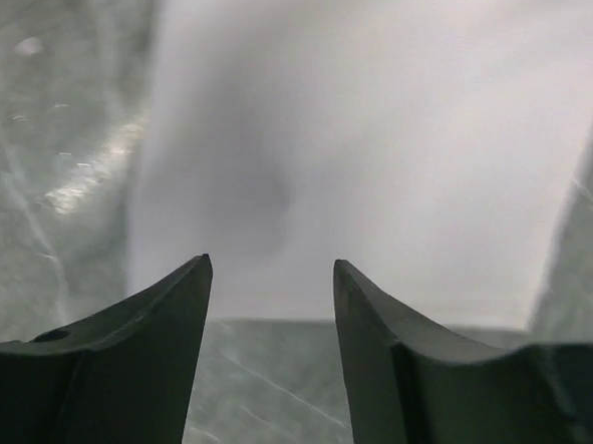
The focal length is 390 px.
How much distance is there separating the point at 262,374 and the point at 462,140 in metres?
0.168

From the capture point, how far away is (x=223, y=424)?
0.727 feet

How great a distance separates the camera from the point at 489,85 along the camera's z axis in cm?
20.7

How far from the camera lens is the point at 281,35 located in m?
0.174

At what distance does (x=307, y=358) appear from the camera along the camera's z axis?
0.735 ft

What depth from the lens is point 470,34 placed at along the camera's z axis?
0.197 metres

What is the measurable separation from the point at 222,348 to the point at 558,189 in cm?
21.7

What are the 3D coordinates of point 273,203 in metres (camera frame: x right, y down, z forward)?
(-0.011, -0.009, 0.194)

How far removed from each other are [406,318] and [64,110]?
15.6cm

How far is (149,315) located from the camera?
0.293 feet

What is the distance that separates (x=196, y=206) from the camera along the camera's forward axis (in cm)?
18.5

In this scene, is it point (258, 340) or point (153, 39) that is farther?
point (258, 340)

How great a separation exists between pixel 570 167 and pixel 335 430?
214mm

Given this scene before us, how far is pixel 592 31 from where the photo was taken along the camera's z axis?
214mm

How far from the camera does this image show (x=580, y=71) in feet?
0.719

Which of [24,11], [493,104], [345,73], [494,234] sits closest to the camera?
[24,11]

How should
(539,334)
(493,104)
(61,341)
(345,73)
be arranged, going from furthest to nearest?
(539,334) → (493,104) → (345,73) → (61,341)

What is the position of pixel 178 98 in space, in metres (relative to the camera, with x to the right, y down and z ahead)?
(-0.052, -0.054, 0.170)

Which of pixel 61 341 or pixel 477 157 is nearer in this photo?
pixel 61 341

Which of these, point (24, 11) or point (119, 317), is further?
point (24, 11)

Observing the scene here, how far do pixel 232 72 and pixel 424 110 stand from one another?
0.323 feet

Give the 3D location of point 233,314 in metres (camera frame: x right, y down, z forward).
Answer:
(-0.033, 0.048, 0.204)
